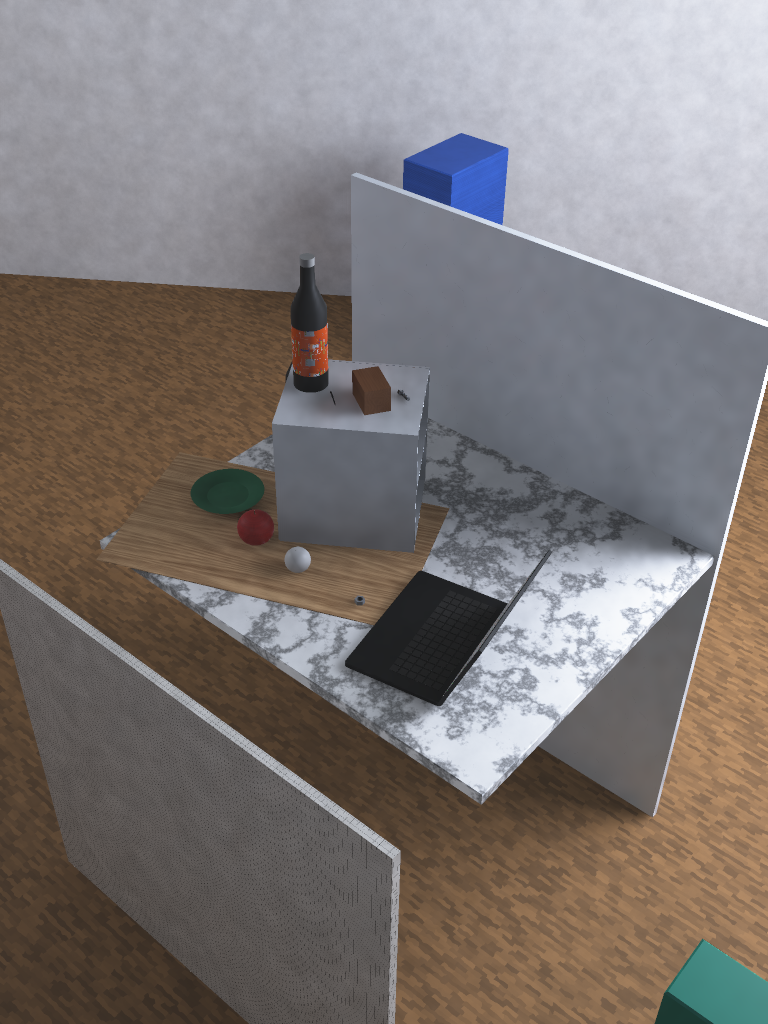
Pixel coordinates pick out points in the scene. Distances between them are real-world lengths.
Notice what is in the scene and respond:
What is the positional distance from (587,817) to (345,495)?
4.166 ft

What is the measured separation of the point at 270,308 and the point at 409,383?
2.920 meters

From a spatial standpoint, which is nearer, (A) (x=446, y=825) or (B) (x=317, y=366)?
(B) (x=317, y=366)

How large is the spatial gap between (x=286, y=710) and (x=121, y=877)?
2.579 feet

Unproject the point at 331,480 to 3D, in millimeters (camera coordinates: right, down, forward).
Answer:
(-112, -67, 2497)

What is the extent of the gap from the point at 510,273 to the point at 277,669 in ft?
5.091

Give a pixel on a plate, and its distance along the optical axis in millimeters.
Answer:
(227,491), 2753 millimeters

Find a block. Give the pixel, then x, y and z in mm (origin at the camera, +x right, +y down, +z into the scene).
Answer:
(371, 390), at (-26, -251, 2420)

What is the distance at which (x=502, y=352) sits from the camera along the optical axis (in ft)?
8.956

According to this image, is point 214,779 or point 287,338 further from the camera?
point 287,338

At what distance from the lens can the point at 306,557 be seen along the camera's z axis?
2512 millimetres

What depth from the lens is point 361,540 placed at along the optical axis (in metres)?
2.593

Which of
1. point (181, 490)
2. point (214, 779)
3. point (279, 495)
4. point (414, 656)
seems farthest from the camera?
point (181, 490)

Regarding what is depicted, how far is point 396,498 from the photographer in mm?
2506

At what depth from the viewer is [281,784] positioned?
1.997 metres

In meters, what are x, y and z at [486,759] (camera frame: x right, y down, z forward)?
(0.189, 0.455, 2.154)

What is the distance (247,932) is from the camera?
244.8cm

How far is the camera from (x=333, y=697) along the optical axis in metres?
2.271

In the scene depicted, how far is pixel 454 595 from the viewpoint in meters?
2.472
